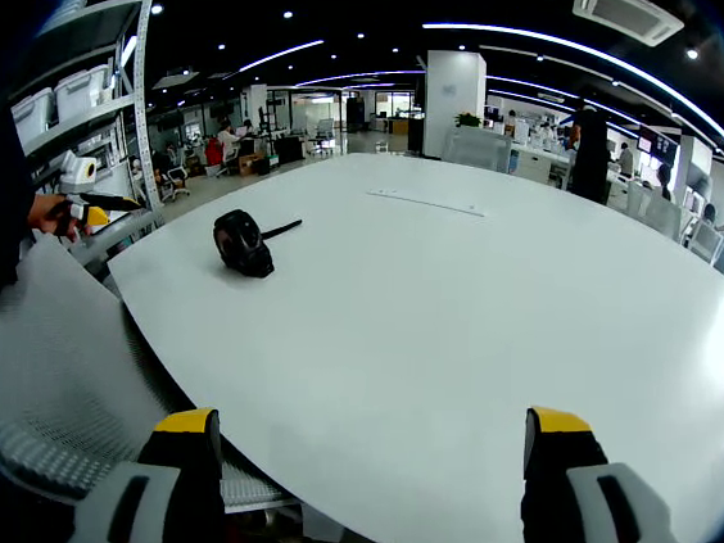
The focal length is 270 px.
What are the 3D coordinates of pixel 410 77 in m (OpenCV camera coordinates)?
(1.034, -4.461, 4.998)

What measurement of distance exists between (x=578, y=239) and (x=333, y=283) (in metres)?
0.546

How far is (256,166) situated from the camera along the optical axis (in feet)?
13.074

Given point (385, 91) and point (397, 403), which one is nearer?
point (397, 403)

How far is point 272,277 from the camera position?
1.195 ft

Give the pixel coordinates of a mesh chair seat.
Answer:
[49, 367]

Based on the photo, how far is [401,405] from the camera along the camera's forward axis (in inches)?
7.98

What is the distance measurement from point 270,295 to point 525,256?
0.404 metres

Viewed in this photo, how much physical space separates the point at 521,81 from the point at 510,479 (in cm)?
715.4

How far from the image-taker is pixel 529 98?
4608mm

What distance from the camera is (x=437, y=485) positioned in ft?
0.461

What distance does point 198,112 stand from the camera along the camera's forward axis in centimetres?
477.6

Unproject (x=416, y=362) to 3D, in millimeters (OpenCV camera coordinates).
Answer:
(50, 85, 239)

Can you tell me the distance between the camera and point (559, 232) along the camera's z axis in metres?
0.489

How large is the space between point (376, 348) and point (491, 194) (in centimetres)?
63.9

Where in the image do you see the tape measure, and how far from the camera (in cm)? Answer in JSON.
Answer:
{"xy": [243, 241], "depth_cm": 34.2}

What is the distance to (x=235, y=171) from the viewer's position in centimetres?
414.1

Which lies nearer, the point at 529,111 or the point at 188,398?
the point at 188,398

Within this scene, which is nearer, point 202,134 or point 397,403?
point 397,403
